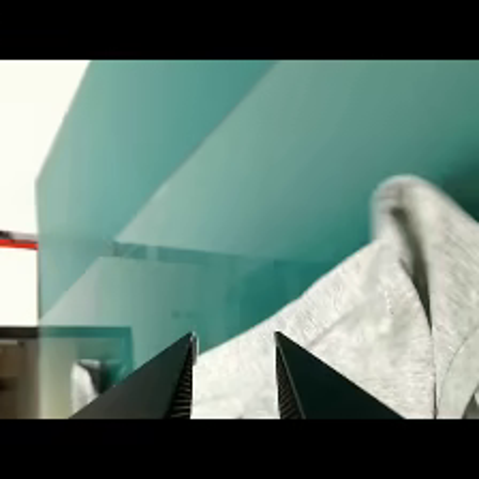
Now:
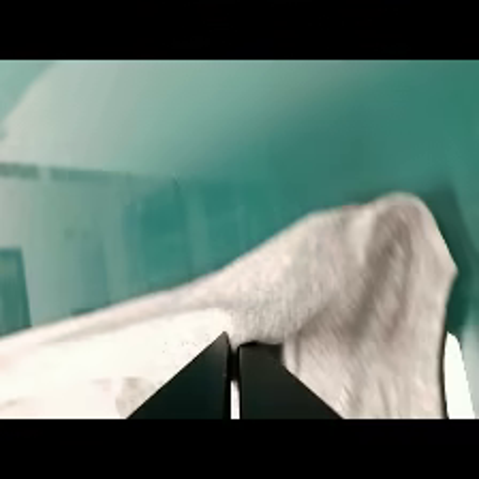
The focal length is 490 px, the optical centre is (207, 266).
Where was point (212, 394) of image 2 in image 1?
on the gripper
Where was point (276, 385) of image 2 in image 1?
on the gripper
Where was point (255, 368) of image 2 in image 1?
on the gripper
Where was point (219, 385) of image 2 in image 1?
on the gripper
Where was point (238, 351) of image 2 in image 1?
on the gripper
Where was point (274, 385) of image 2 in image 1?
on the gripper
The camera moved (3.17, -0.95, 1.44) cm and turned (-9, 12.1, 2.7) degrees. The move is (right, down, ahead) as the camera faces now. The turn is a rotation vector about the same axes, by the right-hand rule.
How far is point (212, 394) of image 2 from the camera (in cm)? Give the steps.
Match in image 1: it moves with the camera, so can't triangulate
Estimated depth: about 14.1 cm
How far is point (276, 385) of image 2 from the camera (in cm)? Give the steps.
Match in image 1: it moves with the camera, so can't triangulate
Estimated depth: about 14.4 cm
